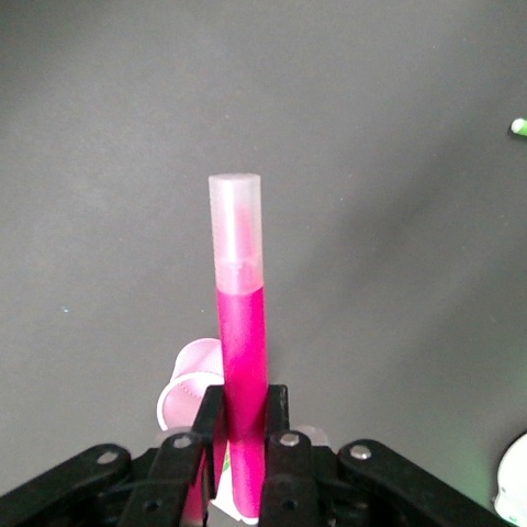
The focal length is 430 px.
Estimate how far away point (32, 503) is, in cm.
9.3
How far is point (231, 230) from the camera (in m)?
0.124
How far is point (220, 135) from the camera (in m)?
0.462
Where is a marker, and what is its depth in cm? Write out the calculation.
Pixel: (240, 328)
Edge pixels: (222, 348), (265, 346)
Size in the image = √((265 − 222)² + (348 − 346)²) = 43 px
Actual size ≈ 1.4 cm
Distance = focal length × actual size ÷ size in the image = 430 × 1.4 ÷ 43 = 14.0 cm
